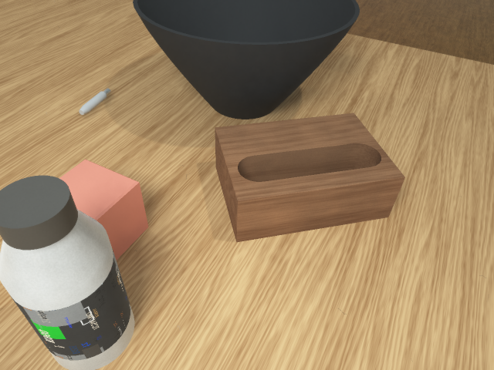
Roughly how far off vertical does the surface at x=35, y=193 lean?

about 90°

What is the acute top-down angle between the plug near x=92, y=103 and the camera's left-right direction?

about 71°

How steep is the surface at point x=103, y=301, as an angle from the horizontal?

about 90°

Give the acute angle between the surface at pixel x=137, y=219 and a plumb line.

about 0°

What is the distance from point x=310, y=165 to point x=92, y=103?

about 23.8cm

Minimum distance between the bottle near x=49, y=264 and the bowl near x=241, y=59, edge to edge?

about 15.8cm

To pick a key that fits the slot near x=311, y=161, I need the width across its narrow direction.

about 2.9cm

